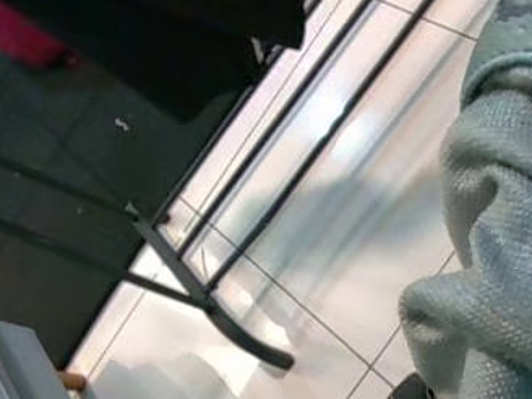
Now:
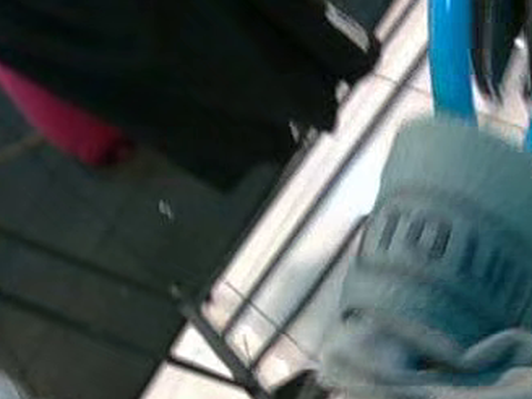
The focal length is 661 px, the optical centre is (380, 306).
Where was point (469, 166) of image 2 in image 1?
moved
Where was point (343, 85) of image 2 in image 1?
out of view
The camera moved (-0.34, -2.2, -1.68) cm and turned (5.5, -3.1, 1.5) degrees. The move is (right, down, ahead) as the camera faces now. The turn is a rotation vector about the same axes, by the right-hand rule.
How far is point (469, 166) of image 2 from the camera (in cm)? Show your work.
In image 1: it moved, so can't triangulate
Depth by eye ≈ 8.2 cm
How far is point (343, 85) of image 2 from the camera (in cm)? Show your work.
In image 1: out of view, so can't triangulate
Depth by eye ≈ 83.4 cm
